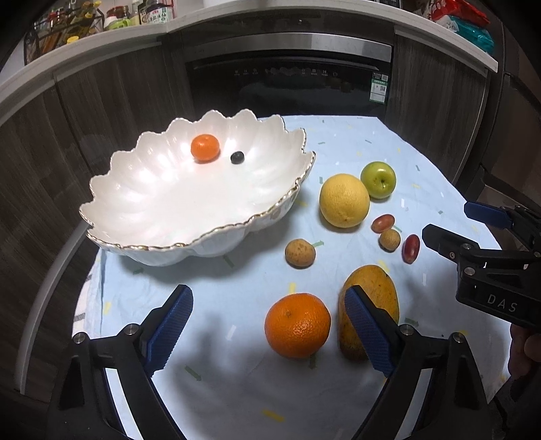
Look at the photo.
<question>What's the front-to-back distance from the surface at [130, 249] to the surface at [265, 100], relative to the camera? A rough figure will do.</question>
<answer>0.39 metres</answer>
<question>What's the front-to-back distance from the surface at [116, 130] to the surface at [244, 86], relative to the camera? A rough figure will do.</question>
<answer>0.13 metres</answer>
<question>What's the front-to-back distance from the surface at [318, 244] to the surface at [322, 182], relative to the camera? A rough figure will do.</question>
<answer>0.06 metres</answer>
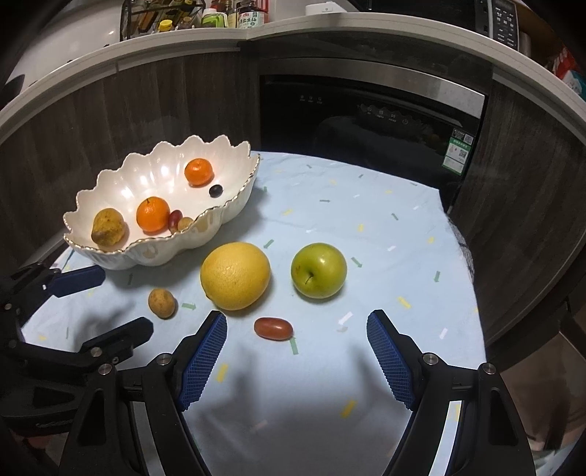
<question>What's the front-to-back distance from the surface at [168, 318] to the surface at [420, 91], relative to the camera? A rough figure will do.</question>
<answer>0.12 metres</answer>
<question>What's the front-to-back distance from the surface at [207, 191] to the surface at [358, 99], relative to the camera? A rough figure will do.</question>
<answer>0.08 metres</answer>
